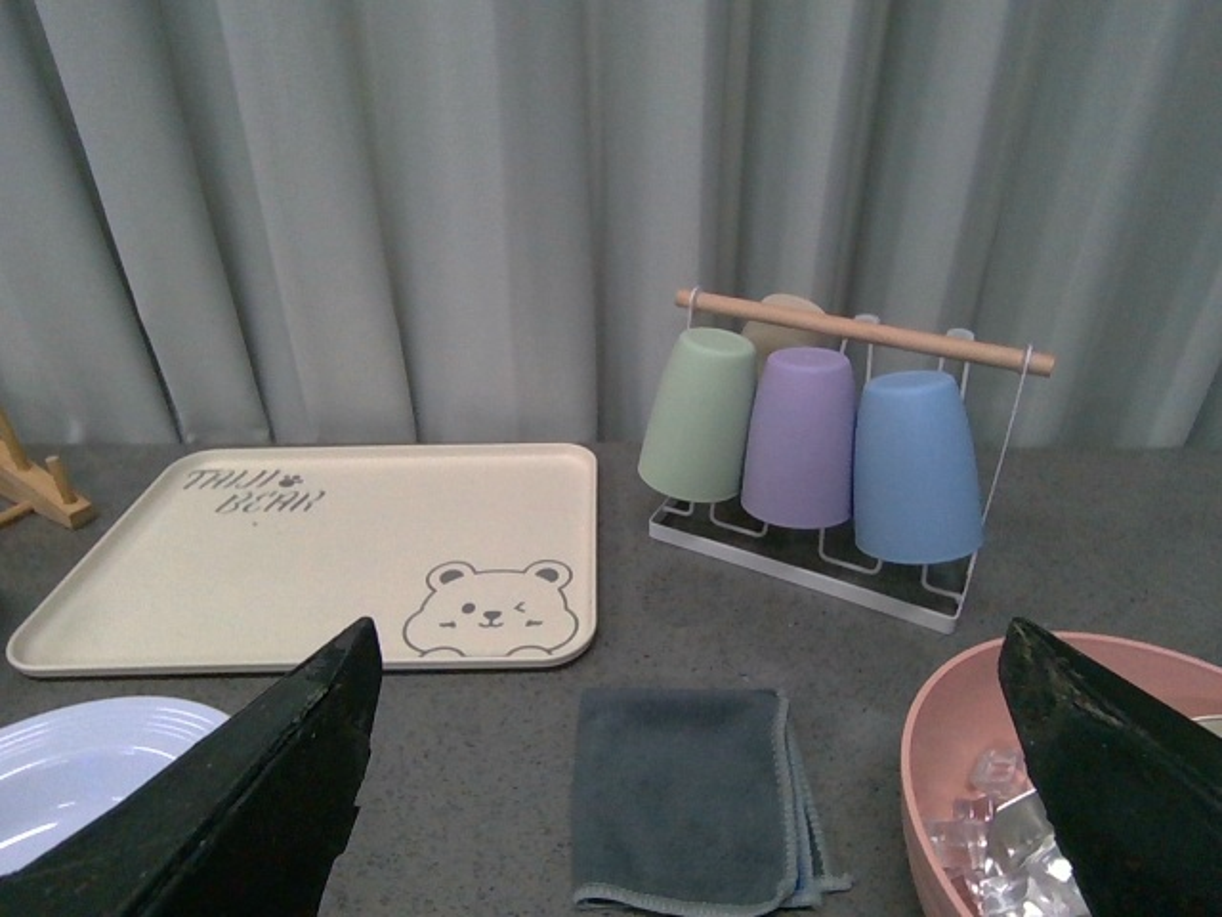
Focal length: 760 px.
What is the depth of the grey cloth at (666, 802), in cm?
38.8
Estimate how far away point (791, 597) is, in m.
0.536
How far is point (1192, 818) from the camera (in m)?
0.072
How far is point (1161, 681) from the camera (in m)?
0.348
